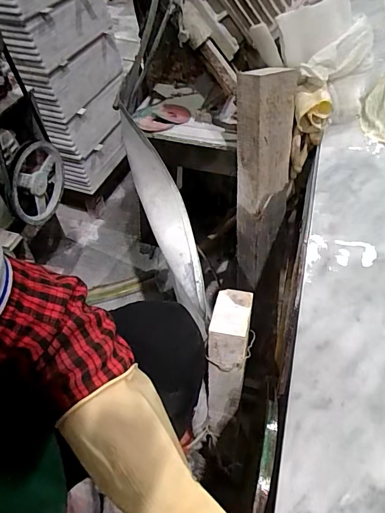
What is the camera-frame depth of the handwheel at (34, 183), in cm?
92.9
